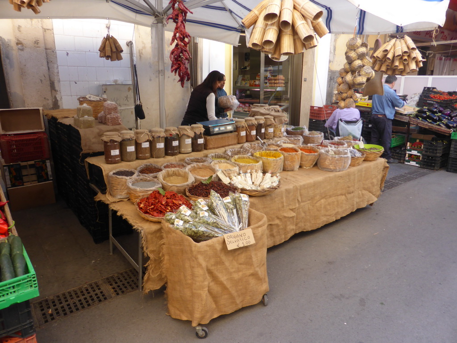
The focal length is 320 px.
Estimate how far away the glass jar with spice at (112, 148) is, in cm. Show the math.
Edges: (111, 131), (111, 164)
Real span ≈ 32.5 cm
Apparent span = 164 − 131 = 33 px
Distance = focal length × real span ÷ apparent span = 320 × 32.5 ÷ 33 = 315.2 cm
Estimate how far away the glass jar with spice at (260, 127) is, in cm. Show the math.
Edges: (258, 115), (261, 139)
Real span ≈ 33.0 cm
Apparent span = √((261 − 258)² + (139 − 115)²) = 24 px
Distance = focal length × real span ÷ apparent span = 320 × 33.0 ÷ 24 = 440.0 cm
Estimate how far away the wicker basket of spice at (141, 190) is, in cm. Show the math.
Edges: (129, 199), (160, 182)
Real span ≈ 31.3 cm
Apparent span = √((160 − 129)² + (199 − 182)²) = 35 px
Distance = focal length × real span ÷ apparent span = 320 × 31.3 ÷ 35 = 286.2 cm
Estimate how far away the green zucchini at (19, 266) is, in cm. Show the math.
Edges: (17, 252), (22, 275)
Real span ≈ 12.2 cm
Apparent span = √((22 − 17)² + (275 − 252)²) = 24 px
Distance = focal length × real span ÷ apparent span = 320 × 12.2 ÷ 24 = 162.7 cm
